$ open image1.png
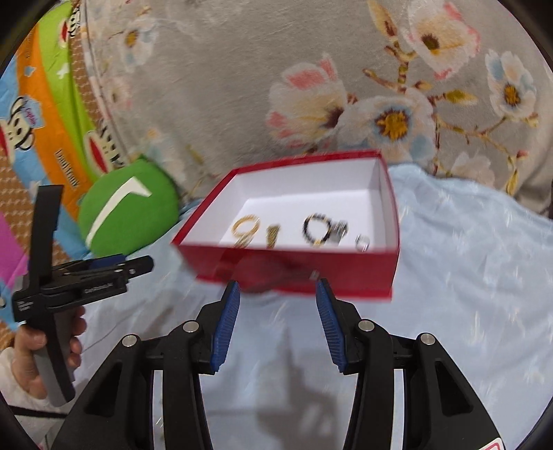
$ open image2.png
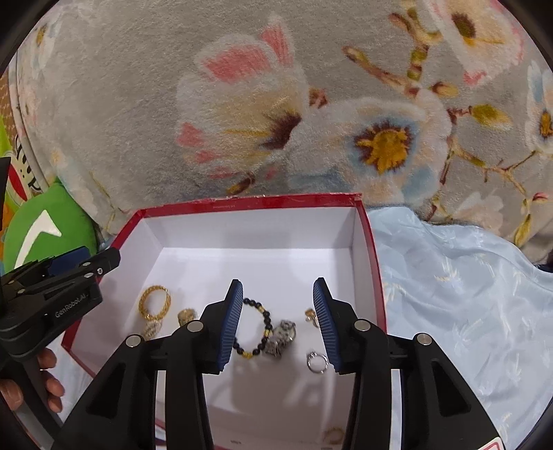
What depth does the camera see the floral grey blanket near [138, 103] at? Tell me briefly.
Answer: Roughly 0.197 metres from the viewpoint.
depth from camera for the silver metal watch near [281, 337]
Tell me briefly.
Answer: Looks like 0.203 metres.
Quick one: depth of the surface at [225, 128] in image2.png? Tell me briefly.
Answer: 0.225 metres.
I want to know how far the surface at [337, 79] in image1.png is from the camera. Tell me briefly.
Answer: Maybe 0.304 metres.
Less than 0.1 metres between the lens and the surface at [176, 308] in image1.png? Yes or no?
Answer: No.
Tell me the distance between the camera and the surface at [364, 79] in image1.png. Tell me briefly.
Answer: 0.288 metres.
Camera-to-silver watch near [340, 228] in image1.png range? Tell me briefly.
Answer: 0.350 metres or so.
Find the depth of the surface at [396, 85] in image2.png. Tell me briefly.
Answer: Maybe 0.151 metres.
